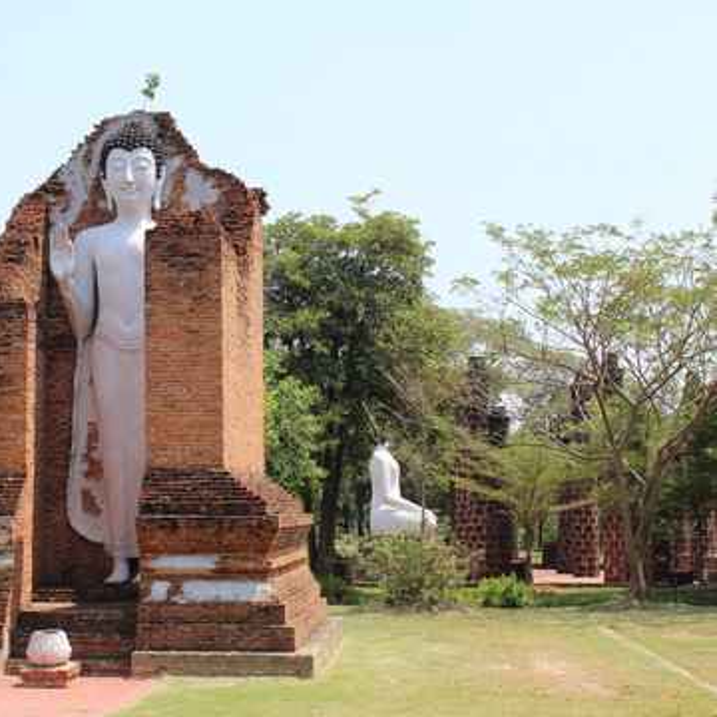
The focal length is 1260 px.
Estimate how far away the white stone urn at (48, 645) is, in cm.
942.2
